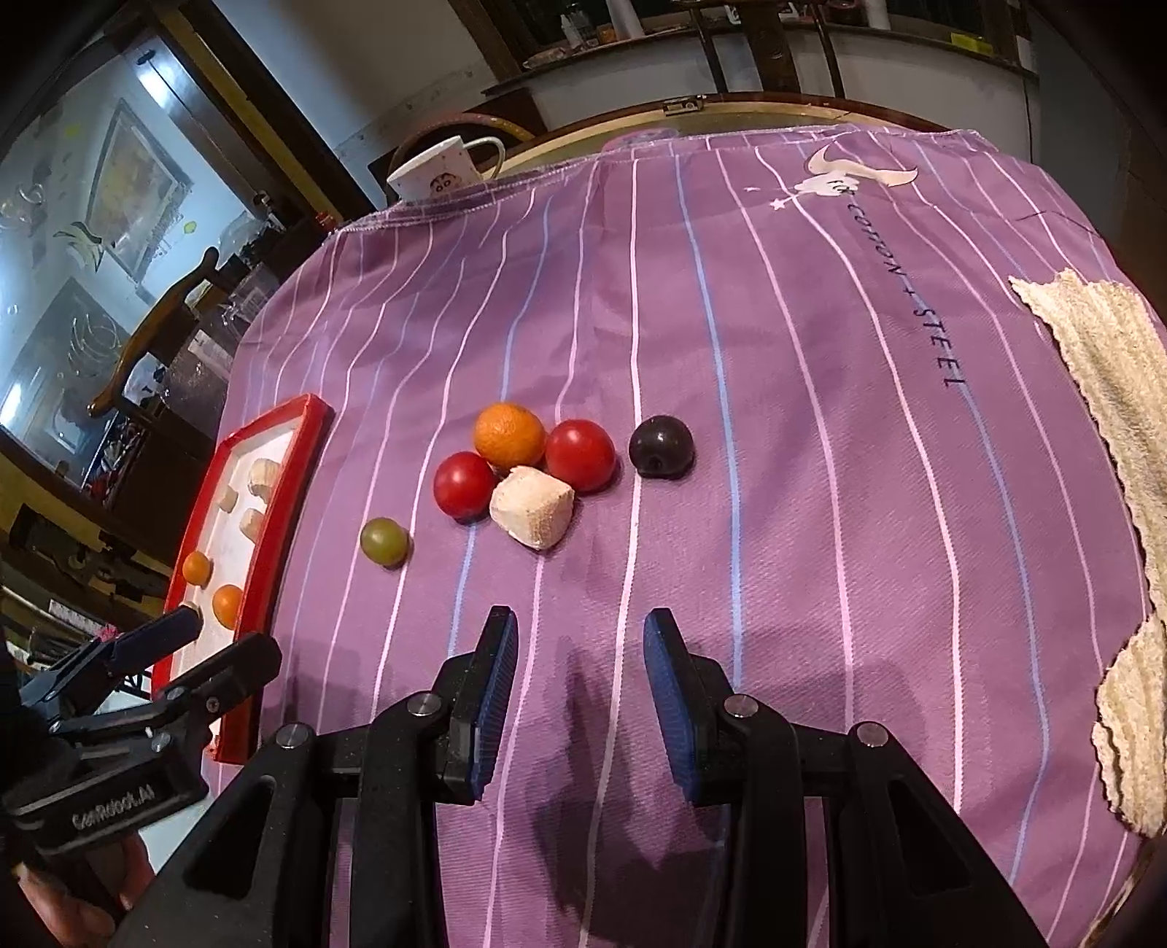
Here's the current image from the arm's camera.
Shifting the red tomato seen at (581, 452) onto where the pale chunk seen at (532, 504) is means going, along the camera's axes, 20 millimeters to the left, 22 millimeters down and 5 millimeters back.
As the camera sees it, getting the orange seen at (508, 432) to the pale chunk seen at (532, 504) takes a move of 13 millimeters to the right, 33 millimeters down and 20 millimeters back.
